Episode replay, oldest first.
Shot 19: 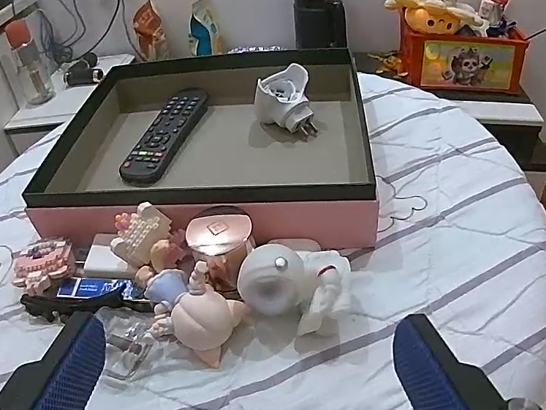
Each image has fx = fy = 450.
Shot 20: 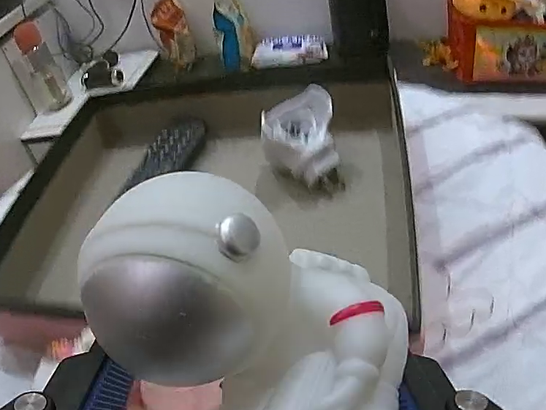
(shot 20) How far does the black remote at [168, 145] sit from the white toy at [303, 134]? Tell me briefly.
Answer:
~124 mm
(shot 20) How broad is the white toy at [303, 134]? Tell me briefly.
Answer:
Something like 50 mm.
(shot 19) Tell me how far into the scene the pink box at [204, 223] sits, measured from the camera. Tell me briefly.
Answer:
Depth: 304 mm.
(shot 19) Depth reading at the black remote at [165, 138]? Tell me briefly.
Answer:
About 441 mm from the camera.
